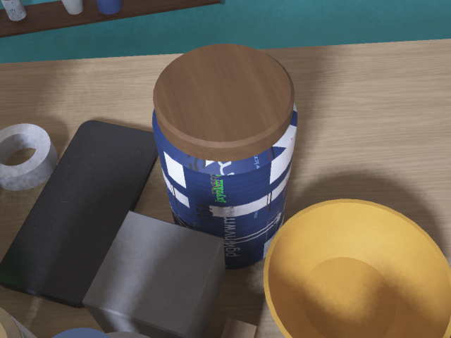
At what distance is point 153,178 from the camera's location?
391 mm

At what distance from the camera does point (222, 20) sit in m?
1.866

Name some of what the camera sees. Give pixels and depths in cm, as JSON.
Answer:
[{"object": "cube", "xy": [158, 279], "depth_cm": 27.7}, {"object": "phone", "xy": [79, 213], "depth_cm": 36.5}]

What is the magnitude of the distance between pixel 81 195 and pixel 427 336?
0.843ft

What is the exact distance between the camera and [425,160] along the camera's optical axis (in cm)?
39.4

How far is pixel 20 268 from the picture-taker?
1.119 feet

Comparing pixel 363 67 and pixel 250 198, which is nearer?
pixel 250 198

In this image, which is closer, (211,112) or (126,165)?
(211,112)

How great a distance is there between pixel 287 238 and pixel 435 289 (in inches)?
3.83

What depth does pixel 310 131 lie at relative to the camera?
415 millimetres

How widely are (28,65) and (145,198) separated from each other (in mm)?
196

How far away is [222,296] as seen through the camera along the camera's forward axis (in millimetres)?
335

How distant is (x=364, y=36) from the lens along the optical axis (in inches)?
70.60

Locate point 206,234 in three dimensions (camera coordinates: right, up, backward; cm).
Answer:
(-1.1, -3.9, -29.3)

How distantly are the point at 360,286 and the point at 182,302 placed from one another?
131 millimetres

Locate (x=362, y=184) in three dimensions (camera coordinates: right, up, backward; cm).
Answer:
(10.7, -1.2, -38.3)

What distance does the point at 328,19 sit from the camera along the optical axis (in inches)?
72.93

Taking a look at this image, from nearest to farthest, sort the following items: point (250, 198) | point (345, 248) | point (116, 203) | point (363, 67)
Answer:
point (250, 198) → point (345, 248) → point (116, 203) → point (363, 67)
